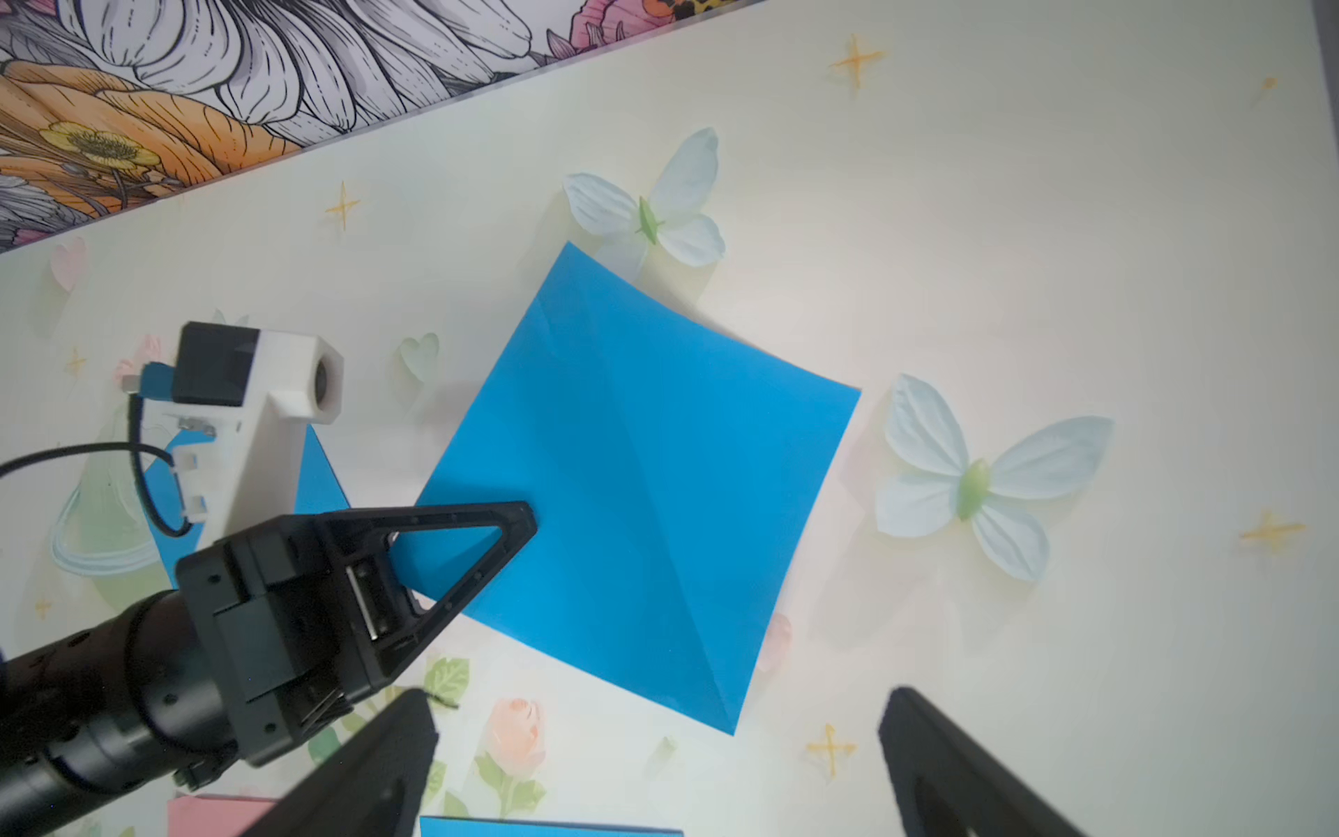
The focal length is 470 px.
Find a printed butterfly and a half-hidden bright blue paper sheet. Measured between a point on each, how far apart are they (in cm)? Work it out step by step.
Printed butterfly: pixel (1048, 466), depth ≈ 25.1 cm
Half-hidden bright blue paper sheet: pixel (662, 440), depth ≈ 25.9 cm
Offset across the image ≈ 20.7 cm
Depth offset = 25.9 - 25.1 = 0.8 cm
Straight-line distance = sqrt(offset across the image^2 + depth offset^2) = sqrt(20.7^2 + 0.8^2) = 20.7 cm
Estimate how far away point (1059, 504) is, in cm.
25.0
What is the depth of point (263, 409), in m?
0.186
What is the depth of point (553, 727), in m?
0.307
